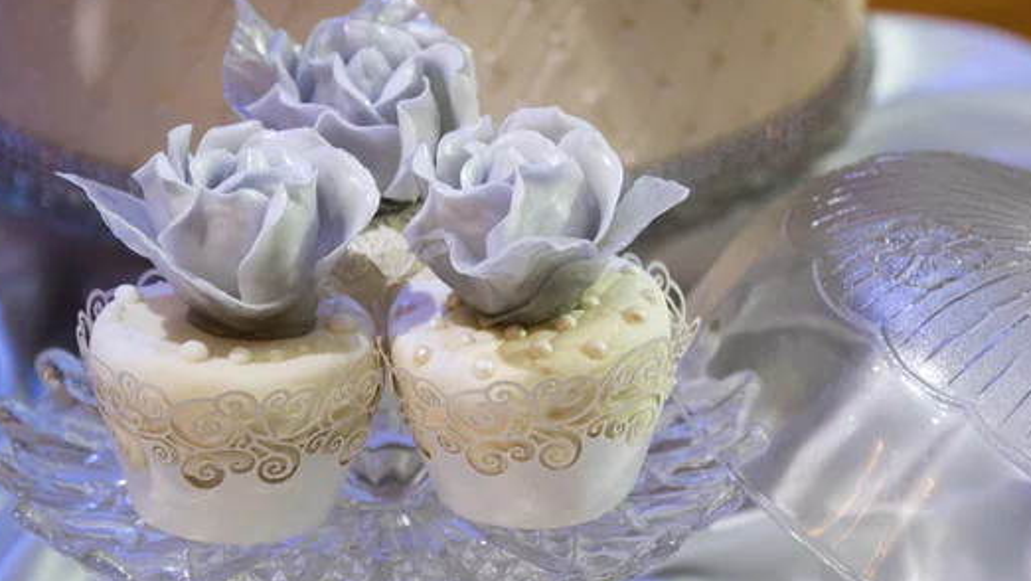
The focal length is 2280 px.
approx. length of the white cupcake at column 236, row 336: 93 mm
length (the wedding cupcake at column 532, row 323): 93 mm
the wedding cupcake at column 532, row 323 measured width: 65 mm
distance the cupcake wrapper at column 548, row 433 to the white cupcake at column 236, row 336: 74 mm
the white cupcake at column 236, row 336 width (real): 65 mm
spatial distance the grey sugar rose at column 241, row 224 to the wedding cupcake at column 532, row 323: 69 mm
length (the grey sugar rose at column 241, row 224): 67 mm
